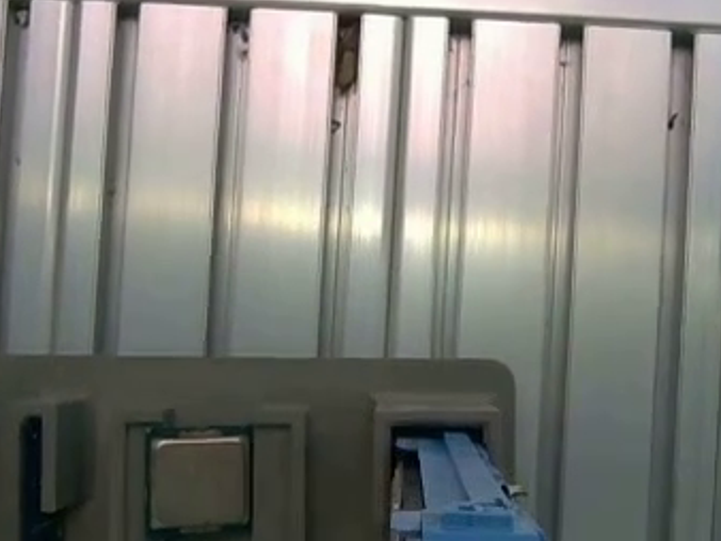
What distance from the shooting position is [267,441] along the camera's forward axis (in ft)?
0.93

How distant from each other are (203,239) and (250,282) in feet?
0.07

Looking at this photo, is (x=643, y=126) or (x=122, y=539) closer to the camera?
(x=122, y=539)

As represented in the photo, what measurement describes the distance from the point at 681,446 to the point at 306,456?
0.13 meters

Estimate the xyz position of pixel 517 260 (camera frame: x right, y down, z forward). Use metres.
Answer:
(0.056, -0.003, 0.298)

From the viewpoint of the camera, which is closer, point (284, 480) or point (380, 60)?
point (284, 480)

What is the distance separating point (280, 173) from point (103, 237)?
6.8 cm

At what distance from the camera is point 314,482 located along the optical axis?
0.29m

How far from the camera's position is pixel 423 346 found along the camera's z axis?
297 mm

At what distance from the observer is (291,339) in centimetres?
29.9

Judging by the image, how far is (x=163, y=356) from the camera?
0.970ft

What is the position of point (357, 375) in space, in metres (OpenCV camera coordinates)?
(-0.001, 0.037, 0.290)

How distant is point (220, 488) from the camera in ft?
0.93

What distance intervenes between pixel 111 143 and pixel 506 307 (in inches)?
6.08

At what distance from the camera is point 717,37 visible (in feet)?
0.99

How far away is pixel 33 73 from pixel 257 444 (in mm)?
158

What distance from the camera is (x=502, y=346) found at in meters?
0.30

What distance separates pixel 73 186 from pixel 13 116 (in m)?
0.04

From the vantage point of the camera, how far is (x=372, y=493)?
0.29m

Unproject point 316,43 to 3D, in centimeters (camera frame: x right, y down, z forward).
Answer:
(-1.5, -8.1, 31.0)

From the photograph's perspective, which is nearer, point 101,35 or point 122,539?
point 122,539
